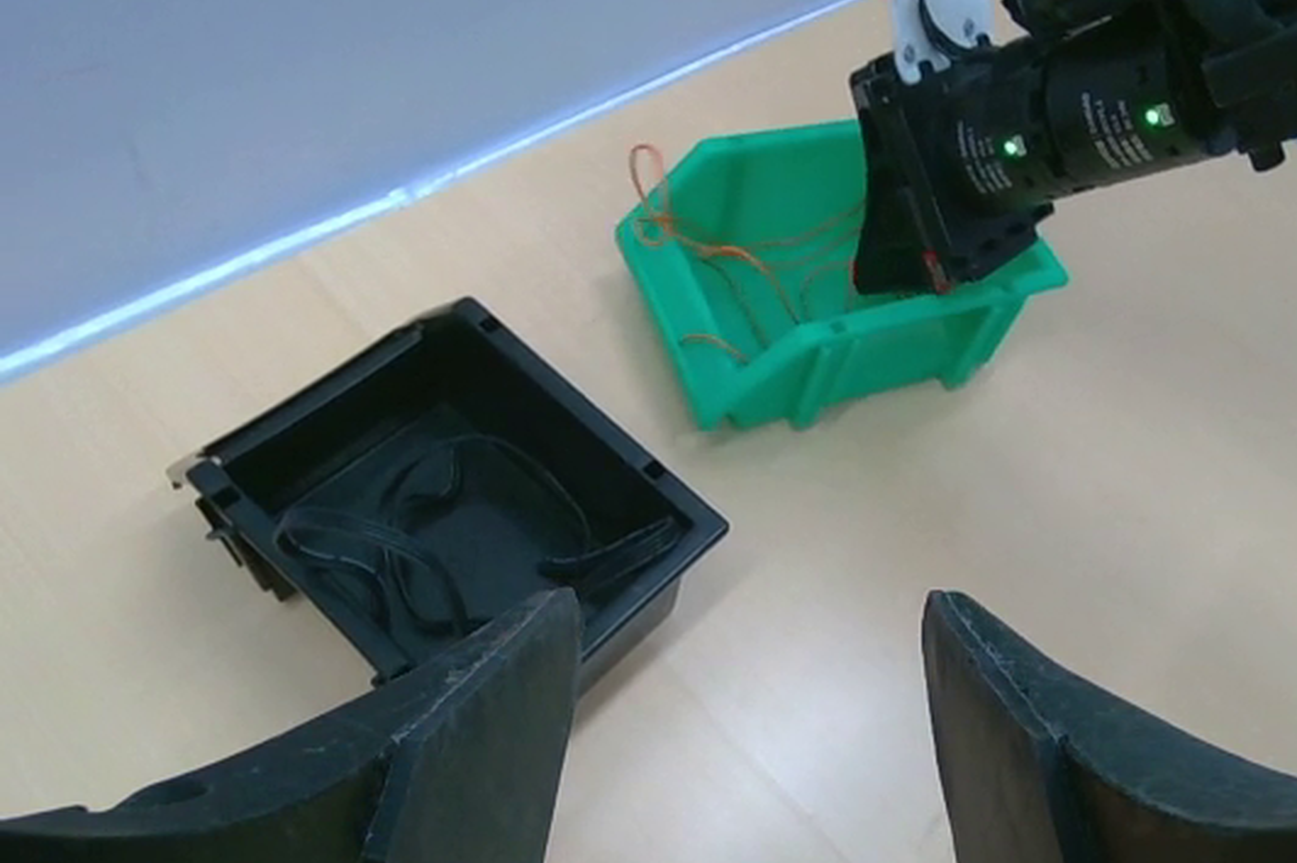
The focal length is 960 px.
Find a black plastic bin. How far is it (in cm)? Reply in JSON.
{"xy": [435, 483], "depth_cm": 40.9}
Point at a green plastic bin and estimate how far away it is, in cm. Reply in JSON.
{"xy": [756, 366], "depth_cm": 41.4}
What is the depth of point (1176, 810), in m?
0.061
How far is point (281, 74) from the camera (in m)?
0.400
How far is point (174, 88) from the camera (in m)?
0.372
